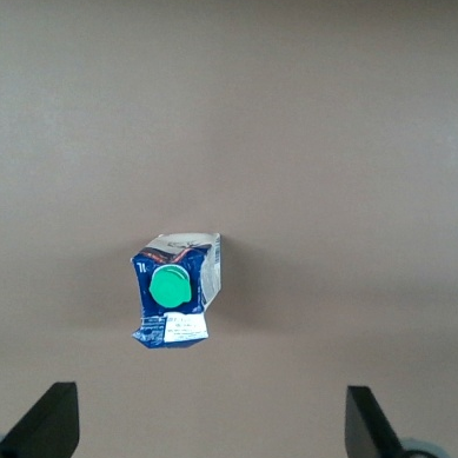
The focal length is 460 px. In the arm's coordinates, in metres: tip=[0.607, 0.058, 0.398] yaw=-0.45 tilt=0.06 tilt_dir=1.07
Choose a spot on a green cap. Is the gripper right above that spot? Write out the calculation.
Green cap: at (168, 287)
Where the gripper would land: (233, 261)
Offset right in the picture: about -0.048 m
Offset up in the picture: about 0.003 m
Picture right, in the arm's axes = (cos(yaw), sin(yaw)) = (cos(-0.45), sin(-0.45)) = (0.900, -0.435)
Picture up, in the arm's axes = (-sin(yaw), cos(yaw)) = (0.435, 0.900)
Move = offset right * picture right + offset up * picture up = -0.048 * (0.900, -0.435) + 0.003 * (0.435, 0.900) = (-0.042, 0.024) m
Goal = tip + move = (0.607, 0.058) + (-0.042, 0.024) = (0.565, 0.082) m
Distance to move = sqrt((-0.042)^2 + 0.024^2) = 0.048 m
Lined up (within 0.02 m)? 0.048 >= 0.02, so no
